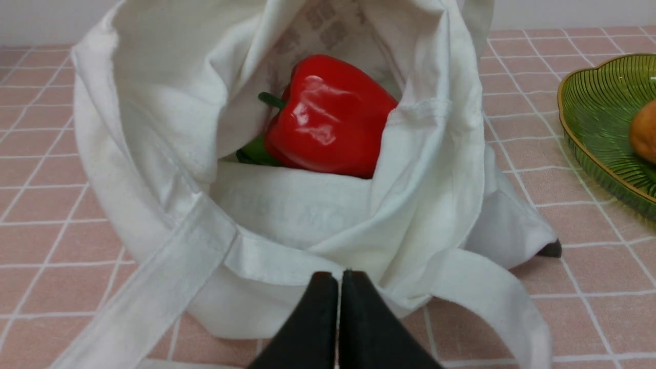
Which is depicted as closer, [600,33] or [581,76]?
[581,76]

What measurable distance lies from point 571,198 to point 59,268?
355 millimetres

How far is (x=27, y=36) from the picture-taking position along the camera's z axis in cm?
51.6

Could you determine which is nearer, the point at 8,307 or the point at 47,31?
the point at 8,307

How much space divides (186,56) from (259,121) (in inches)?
2.73

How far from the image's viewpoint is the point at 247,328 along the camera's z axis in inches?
9.01

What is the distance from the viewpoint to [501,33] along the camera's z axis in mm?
564

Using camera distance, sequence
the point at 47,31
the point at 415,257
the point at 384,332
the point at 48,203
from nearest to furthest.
the point at 384,332 → the point at 415,257 → the point at 48,203 → the point at 47,31

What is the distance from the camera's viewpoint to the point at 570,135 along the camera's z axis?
0.342 m

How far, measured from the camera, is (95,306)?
270 mm

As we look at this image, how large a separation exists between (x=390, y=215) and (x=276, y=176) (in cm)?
8.2

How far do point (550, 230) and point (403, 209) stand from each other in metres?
0.116

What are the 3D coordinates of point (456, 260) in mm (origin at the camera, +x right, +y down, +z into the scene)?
(56, 31, 204)

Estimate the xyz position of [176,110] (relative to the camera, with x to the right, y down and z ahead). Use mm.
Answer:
(-68, -35, 204)

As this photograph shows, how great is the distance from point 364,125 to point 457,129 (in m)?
0.054

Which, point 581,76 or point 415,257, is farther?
point 581,76

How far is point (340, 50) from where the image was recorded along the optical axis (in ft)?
0.972

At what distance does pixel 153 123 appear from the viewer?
19.9 centimetres

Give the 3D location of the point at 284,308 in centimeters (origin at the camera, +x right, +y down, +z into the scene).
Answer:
(-2.2, 5.6, 22.0)

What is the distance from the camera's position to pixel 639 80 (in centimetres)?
43.3

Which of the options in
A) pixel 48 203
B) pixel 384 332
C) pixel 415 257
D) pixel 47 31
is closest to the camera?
pixel 384 332

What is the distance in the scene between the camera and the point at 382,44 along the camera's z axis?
0.919 feet

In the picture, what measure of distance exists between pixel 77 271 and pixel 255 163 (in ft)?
0.423
